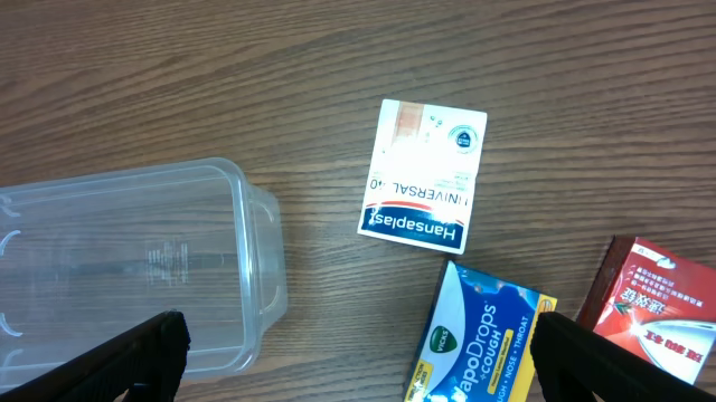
Projected onto the approach axis, the distance from the fingertips to the red box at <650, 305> comes to 12.5 cm.
Relative to the gripper, the red box is on the right.
The gripper's remaining advance to be level with the container at <135, 243> is 21.6 cm.
To line the gripper up with the container at <135, 243>, it needs to move 20.6 cm left.
